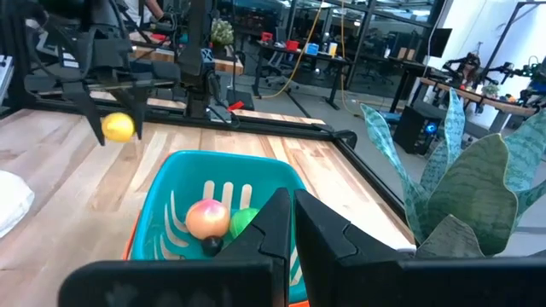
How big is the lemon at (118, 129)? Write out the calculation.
Physical size ≈ 4.1 cm
Endpoints: (118, 112), (118, 141)
Apparent size = 141 - 112 = 29 px
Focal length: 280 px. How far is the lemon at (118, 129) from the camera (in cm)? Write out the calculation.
Distance = focal length × physical size / apparent size = 280 × 4.1 / 29 = 39.6 cm
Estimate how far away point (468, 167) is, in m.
0.214
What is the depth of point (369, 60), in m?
4.491
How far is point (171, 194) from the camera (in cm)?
41.6
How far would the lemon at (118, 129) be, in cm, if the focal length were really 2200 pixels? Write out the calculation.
Distance = focal length × physical size / apparent size = 2200 × 4.1 / 29 = 311.0 cm
